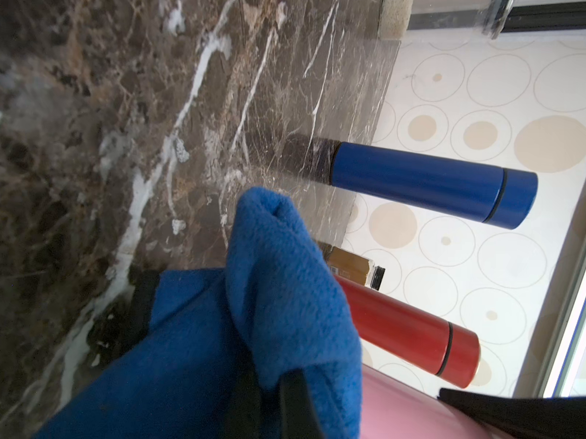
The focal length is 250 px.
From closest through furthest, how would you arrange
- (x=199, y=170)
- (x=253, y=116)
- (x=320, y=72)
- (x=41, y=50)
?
(x=41, y=50) → (x=199, y=170) → (x=253, y=116) → (x=320, y=72)

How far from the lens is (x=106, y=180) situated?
0.094 m

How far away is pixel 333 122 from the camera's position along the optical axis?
32.4 centimetres

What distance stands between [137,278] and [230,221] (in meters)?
0.073

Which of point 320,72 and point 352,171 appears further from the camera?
point 352,171

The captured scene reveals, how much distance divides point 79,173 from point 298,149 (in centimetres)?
19.4

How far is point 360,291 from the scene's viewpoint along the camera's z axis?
352 mm

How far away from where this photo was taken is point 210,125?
0.451ft

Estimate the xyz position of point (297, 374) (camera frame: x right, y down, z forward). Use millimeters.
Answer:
(1, 42, 72)

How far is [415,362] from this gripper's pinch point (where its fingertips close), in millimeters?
292

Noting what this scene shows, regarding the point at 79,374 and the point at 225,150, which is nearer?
the point at 79,374

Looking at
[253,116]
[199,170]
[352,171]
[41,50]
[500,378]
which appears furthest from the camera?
[500,378]

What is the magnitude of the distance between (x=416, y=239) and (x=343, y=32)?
465 millimetres

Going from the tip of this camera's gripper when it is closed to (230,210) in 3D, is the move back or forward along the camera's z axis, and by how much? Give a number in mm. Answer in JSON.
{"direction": "forward", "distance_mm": 80}

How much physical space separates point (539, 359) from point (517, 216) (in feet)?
1.328

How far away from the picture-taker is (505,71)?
562mm

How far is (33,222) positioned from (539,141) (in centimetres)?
75.2

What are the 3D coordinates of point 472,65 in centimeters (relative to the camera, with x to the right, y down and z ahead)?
(39.3, -31.9, 58.4)

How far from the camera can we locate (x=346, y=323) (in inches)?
2.90

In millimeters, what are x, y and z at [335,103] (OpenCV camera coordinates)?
(50, -135, 311)

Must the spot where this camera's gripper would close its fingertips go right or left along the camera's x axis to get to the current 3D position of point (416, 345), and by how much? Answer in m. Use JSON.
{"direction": "right", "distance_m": 0.153}

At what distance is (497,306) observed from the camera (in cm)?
54.5

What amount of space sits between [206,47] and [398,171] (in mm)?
274

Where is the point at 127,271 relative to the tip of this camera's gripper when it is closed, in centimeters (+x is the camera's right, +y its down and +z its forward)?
(-7.3, -2.6, 1.8)

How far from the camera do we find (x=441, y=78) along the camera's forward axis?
60.2cm

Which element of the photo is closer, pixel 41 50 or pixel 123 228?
pixel 41 50

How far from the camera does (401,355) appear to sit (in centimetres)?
32.2
